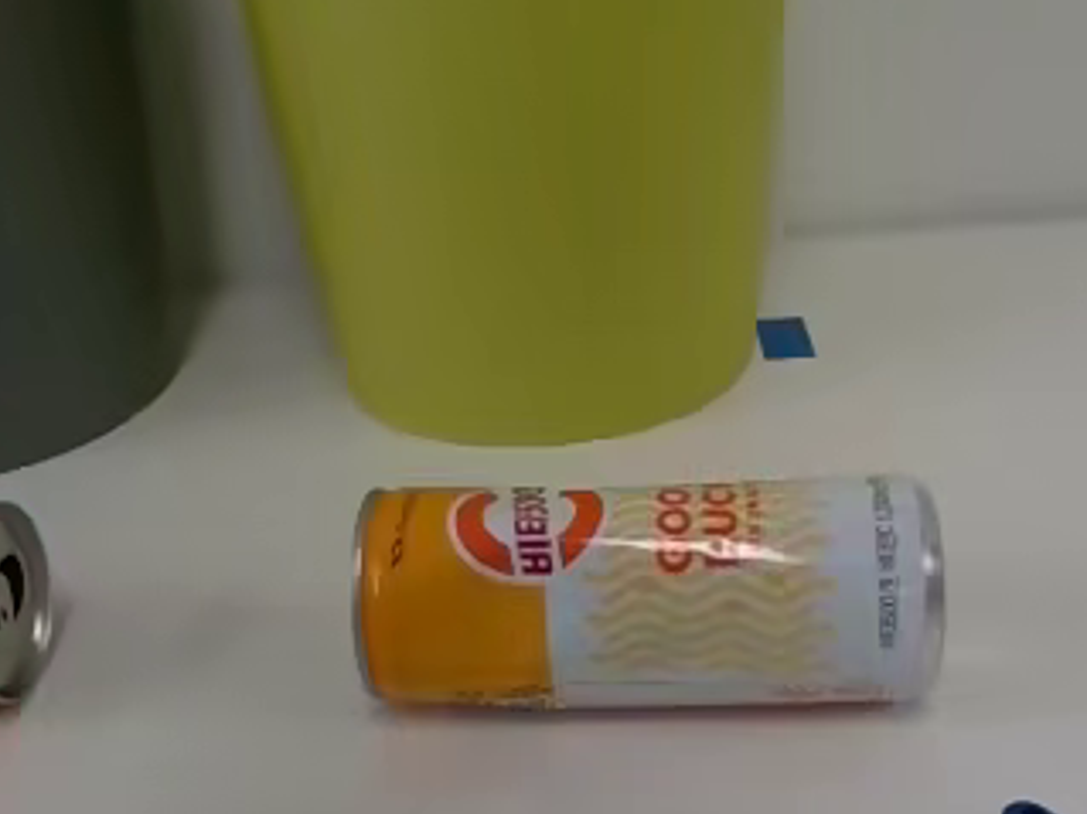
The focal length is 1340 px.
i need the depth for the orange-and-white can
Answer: 29.9 cm
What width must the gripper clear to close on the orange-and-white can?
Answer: 5.2 cm
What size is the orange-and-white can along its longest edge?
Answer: 13.1 cm
